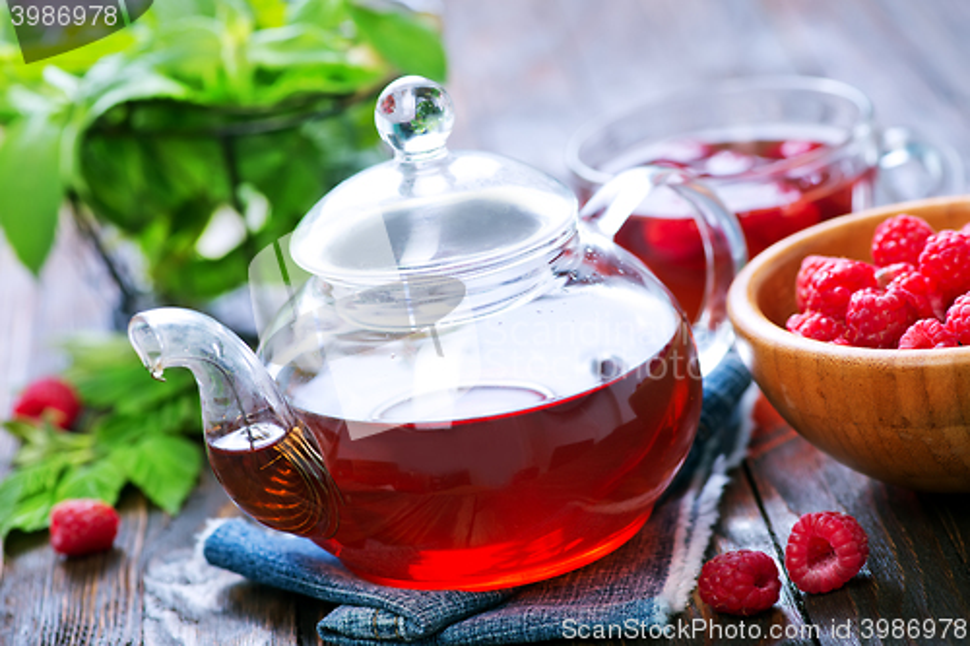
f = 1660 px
How about the fresh raspberry at (825, 551), does it exceed 10 millimetres across?

Yes.

I'd like to know the width of the teapot glass lid. Spell it out.

Seventy-five millimetres.

What's the depth of the teapot glass lid in this frame? Spell it out.

Four hundred sixty-two millimetres.

The glass cup with red tea at (753, 165) length? Spell it out.

One hundred forty-three millimetres.

dist the teapot glass lid at (431, 204) to the glass cup with red tea at (753, 165)? Spell it out.

Two hundred millimetres.

In this picture, how far from the camera is the glass teapot? Spell it out.

Four hundred fifty-four millimetres.

